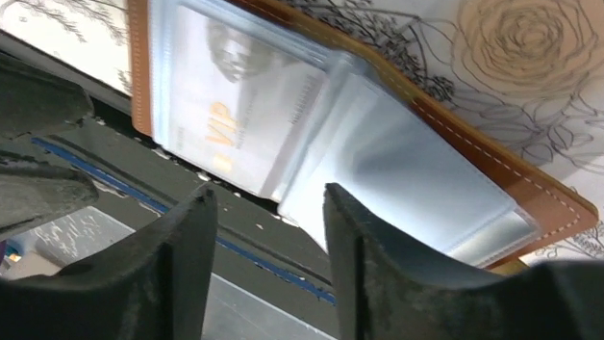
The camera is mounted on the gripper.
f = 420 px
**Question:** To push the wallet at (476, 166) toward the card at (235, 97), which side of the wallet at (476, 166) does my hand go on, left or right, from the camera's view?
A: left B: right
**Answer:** B

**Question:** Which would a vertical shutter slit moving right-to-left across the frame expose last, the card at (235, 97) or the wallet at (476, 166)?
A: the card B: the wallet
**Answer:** A

